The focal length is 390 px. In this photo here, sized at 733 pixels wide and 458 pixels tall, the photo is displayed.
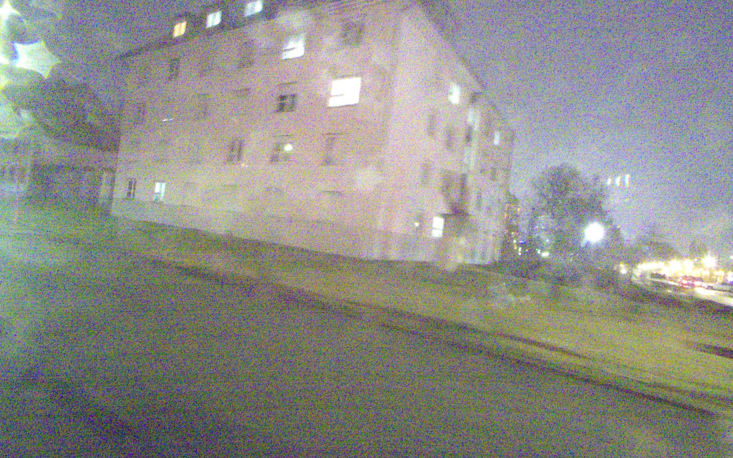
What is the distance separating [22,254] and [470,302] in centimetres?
1064

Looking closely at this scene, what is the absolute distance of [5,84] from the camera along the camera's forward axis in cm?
1626

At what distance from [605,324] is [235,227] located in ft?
61.0

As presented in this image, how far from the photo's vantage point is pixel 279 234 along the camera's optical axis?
20.4 metres

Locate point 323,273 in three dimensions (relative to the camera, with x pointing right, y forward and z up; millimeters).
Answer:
(-1209, 11161, -1226)

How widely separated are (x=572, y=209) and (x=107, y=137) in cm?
6882

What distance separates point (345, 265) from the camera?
46.4 ft

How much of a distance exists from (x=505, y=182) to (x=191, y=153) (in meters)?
26.4

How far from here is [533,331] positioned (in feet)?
22.6

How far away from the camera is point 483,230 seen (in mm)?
31922

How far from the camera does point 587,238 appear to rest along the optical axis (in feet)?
217

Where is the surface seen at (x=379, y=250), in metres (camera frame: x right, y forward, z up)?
(0.59, 18.43, -0.96)

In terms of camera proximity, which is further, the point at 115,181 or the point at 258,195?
the point at 115,181

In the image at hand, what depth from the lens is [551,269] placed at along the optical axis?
22136 millimetres

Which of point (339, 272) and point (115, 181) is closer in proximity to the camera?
point (339, 272)

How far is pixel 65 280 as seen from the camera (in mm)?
7073

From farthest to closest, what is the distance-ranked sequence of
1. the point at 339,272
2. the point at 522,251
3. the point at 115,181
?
the point at 522,251 → the point at 115,181 → the point at 339,272

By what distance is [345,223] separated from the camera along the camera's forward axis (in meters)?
18.2

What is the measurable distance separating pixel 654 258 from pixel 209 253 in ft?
119

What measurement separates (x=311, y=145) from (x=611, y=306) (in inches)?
565

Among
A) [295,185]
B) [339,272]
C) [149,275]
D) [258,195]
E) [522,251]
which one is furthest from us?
[522,251]

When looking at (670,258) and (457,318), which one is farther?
(670,258)

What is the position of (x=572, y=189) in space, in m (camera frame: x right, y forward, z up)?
(34.44, 66.57, 6.46)
